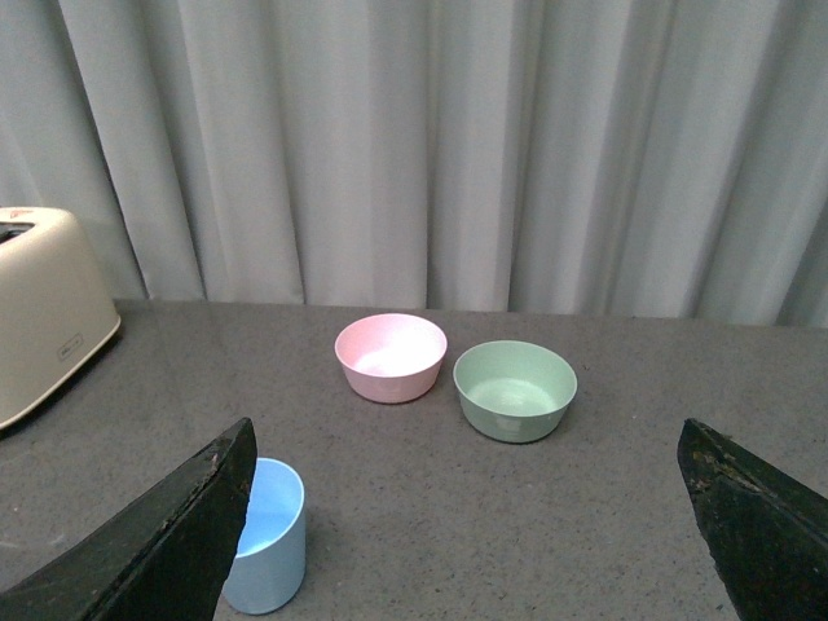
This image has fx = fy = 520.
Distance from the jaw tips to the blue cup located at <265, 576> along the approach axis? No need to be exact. 12 centimetres.
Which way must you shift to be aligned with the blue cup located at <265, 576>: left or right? That's left.
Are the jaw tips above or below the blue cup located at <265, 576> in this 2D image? In the 2D image, the jaw tips are above the blue cup located at <265, 576>.
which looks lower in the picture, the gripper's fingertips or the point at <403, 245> The gripper's fingertips are lower in the picture.
